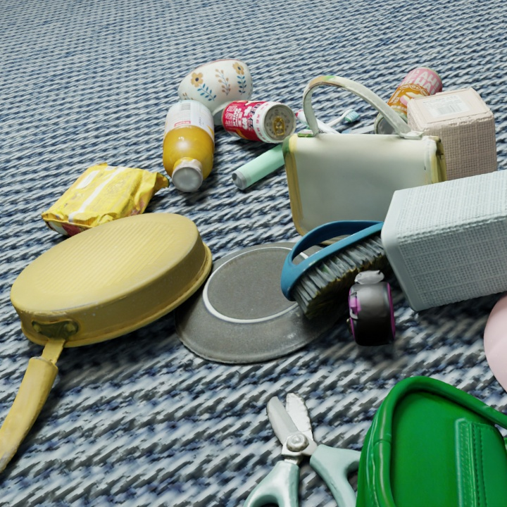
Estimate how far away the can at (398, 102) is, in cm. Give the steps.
Edge pixels: (374, 132), (439, 75)
Real size across the view ≈ 11.6 cm
Size in pixels = √((439 - 374)² + (132 - 75)²) = 86 px
Focal length ≈ 650 px
Depth = focal length × real size / size in pixels = 650 × 11.6 / 86 = 87.7 cm
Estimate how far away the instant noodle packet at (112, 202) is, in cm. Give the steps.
Edge pixels: (42, 218), (167, 177)
Real size across the view ≈ 16.3 cm
Size in pixels = √((167 - 42)² + (218 - 177)²) = 132 px
Depth = focal length × real size / size in pixels = 650 × 16.3 / 132 = 80.3 cm
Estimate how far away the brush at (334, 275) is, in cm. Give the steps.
Edge pixels: (288, 300), (380, 222)
Real size across the view ≈ 11.3 cm
Size in pixels = √((380 - 288)² + (300 - 222)²) = 121 px
Depth = focal length × real size / size in pixels = 650 × 11.3 / 121 = 60.7 cm
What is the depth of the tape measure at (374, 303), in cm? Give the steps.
Edge pixels: (367, 270), (376, 346)
Real size across the view ≈ 6.6 cm
Size in pixels = √((376 - 367)² + (346 - 270)²) = 77 px
Depth = focal length × real size / size in pixels = 650 × 6.6 / 77 = 55.7 cm
